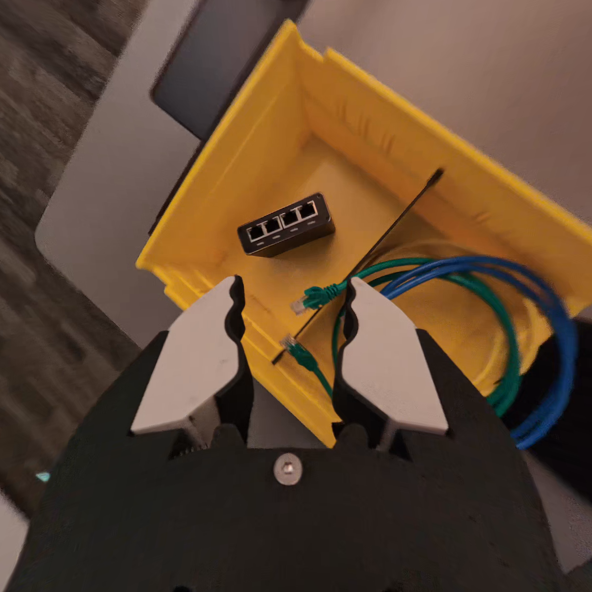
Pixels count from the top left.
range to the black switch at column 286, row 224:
22.4 cm
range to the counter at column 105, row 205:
33.7 cm
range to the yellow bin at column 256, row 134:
21.0 cm
